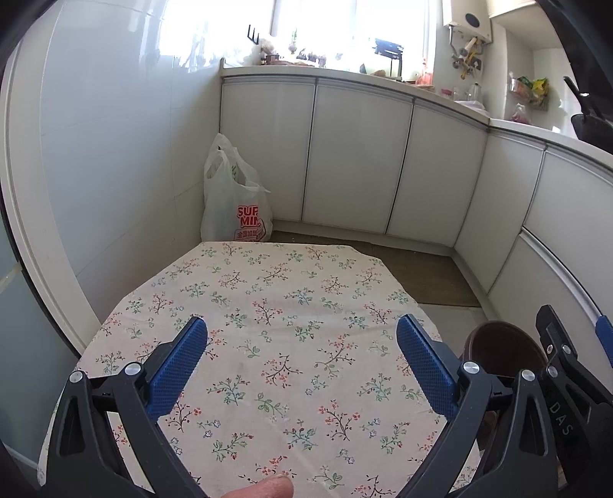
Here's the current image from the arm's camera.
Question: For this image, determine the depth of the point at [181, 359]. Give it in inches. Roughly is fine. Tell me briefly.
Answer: Estimated at 3 inches.

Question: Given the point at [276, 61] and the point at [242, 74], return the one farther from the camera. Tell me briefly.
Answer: The point at [276, 61] is the more distant one.

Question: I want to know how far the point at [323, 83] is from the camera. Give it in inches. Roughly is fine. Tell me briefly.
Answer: I'd say 30 inches.

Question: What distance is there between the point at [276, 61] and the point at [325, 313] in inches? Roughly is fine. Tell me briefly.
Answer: I'd say 57 inches.

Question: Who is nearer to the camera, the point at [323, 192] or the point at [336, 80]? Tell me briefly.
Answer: I'd say the point at [336, 80].

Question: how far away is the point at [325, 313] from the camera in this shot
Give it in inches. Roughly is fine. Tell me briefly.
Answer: 16 inches.

